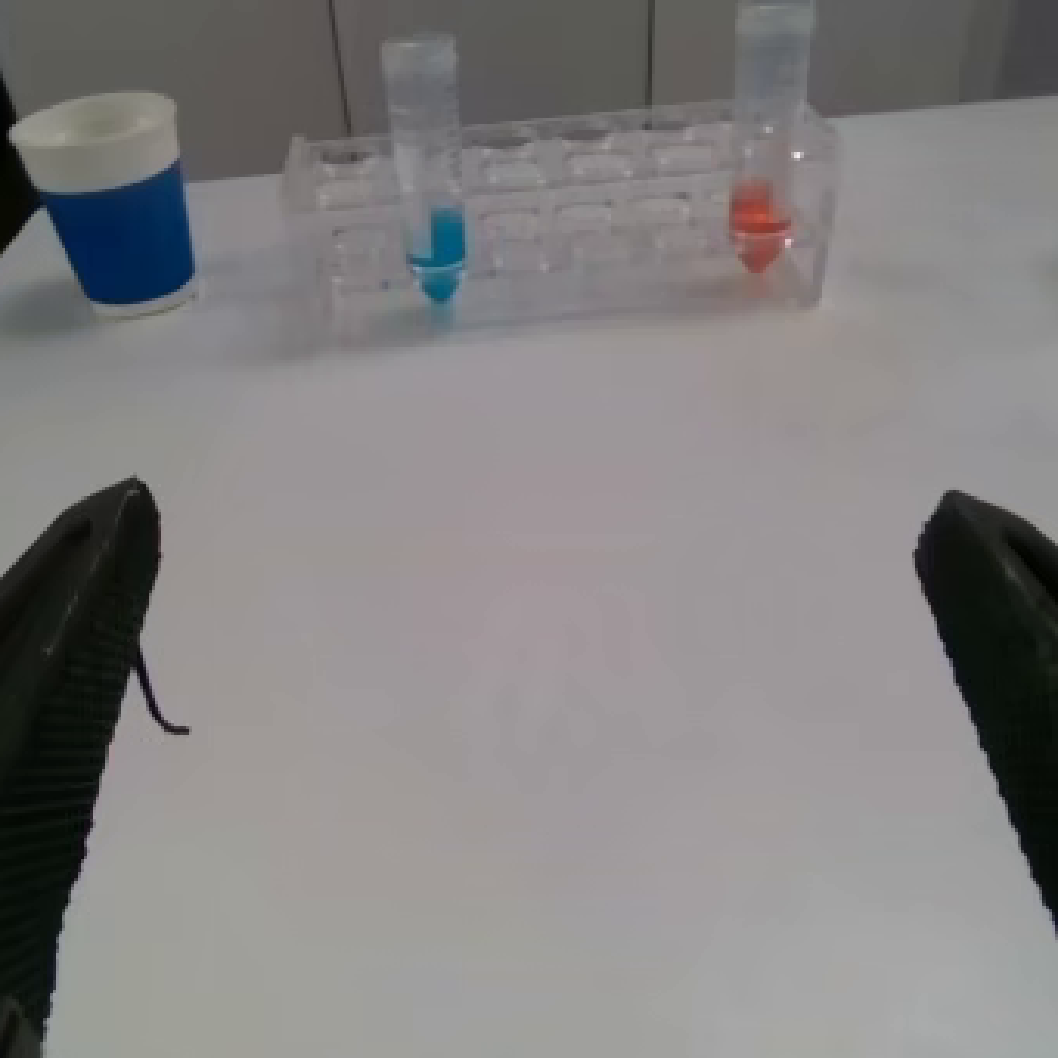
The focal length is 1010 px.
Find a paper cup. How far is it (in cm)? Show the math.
Location: (113, 231)
Edges: (90, 99), (116, 314)
Apparent size = sqrt((116 - 90)^2 + (314 - 99)^2) = 217 px
Physical size: about 10.5 cm
Distance = focal length * physical size / apparent size = 1010 * 10.5 / 217 = 48.9 cm
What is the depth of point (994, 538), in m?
0.103
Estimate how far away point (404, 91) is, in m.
0.407
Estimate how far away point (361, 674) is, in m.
0.309
